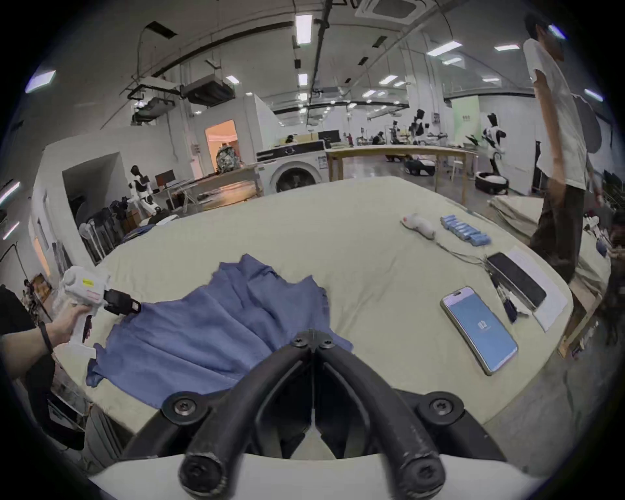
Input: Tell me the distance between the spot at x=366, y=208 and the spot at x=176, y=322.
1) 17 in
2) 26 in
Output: 2
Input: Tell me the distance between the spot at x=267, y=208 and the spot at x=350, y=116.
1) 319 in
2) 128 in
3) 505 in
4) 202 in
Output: 1
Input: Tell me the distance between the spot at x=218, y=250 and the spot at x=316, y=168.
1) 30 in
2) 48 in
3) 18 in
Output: 2
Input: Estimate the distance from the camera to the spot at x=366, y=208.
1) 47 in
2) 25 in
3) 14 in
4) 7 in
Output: 2
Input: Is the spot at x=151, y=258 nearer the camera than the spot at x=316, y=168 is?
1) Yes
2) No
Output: 1
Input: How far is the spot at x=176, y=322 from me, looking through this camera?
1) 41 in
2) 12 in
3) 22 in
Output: 2
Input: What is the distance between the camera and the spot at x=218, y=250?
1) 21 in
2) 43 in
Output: 1
